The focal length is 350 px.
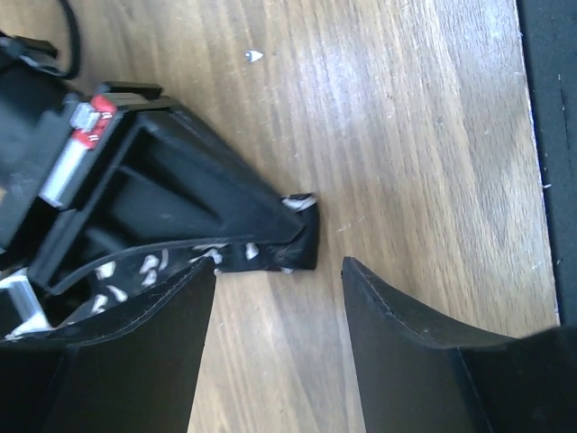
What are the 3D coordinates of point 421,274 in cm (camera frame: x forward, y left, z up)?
(16.0, -5.9, -2.4)

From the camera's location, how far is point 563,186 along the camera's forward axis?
13.7 centimetres

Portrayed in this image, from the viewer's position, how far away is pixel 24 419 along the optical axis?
51 millimetres

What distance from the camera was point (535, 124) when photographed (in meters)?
0.138

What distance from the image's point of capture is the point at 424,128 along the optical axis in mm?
152

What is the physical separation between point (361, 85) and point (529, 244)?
9.8cm

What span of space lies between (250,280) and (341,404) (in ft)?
0.262

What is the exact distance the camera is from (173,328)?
0.328 feet

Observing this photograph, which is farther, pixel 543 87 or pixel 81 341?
pixel 543 87

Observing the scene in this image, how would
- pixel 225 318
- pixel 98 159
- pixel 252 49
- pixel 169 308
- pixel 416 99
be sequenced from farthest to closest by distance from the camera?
pixel 225 318, pixel 252 49, pixel 416 99, pixel 98 159, pixel 169 308

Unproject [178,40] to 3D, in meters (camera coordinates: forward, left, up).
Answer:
(0.190, 0.061, 0.098)

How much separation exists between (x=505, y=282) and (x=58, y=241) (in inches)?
7.58

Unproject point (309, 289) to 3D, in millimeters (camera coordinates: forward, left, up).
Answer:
(181, -10, -35)

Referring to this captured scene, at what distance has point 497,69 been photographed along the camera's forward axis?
0.140m

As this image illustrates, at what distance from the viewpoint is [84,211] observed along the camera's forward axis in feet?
0.484

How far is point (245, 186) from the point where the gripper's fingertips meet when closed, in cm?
3.6

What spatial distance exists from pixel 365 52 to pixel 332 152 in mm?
46

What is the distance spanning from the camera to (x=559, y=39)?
132 millimetres

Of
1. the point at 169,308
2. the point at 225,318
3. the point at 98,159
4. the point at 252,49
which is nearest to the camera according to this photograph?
the point at 169,308

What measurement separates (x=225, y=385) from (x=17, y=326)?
0.379ft

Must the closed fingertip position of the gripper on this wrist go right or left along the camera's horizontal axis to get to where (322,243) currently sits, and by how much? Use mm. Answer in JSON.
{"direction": "right", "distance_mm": 22}

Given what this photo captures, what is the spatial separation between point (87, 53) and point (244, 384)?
22.1 centimetres

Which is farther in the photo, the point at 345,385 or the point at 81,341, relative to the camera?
the point at 345,385

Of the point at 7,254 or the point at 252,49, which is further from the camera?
the point at 252,49

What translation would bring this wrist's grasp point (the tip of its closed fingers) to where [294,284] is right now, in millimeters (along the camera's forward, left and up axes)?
(34, -8, -14)

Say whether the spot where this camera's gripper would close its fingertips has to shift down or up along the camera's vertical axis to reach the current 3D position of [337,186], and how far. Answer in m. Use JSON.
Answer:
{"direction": "up", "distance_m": 0.035}

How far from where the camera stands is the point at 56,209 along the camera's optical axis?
152 mm
